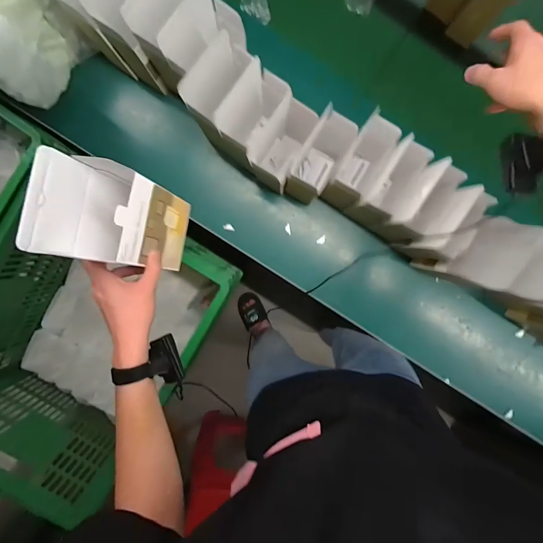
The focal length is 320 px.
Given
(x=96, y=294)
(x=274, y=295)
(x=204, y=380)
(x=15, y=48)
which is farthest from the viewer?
(x=204, y=380)

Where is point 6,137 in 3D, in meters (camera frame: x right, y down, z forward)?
(-0.794, -0.401, 0.958)

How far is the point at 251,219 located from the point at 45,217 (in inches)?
16.62

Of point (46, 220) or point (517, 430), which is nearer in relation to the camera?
point (46, 220)

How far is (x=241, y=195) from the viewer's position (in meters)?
0.713

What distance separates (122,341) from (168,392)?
300mm

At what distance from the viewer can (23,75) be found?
0.586 m

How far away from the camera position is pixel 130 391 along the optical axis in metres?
0.427

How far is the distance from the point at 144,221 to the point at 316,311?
98.3 centimetres

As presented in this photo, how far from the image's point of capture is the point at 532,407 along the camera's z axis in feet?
2.544

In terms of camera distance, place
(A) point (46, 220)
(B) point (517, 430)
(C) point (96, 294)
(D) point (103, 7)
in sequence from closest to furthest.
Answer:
(A) point (46, 220)
(C) point (96, 294)
(D) point (103, 7)
(B) point (517, 430)

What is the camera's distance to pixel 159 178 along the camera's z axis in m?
0.830

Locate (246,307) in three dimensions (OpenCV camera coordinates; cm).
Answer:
(-11.1, 16.2, 144.4)

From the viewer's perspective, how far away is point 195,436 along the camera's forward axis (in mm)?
1436

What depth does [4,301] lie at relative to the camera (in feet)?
2.580

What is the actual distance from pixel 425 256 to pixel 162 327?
2.400 ft

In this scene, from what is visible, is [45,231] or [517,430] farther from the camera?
[517,430]

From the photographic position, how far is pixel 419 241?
0.580m

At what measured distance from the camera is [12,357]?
0.921m

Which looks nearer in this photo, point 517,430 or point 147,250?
point 147,250

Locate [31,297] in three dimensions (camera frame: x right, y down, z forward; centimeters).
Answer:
(-65.9, 7.2, 87.7)

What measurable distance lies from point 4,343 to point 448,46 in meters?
1.331

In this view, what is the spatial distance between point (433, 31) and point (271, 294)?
97.0cm
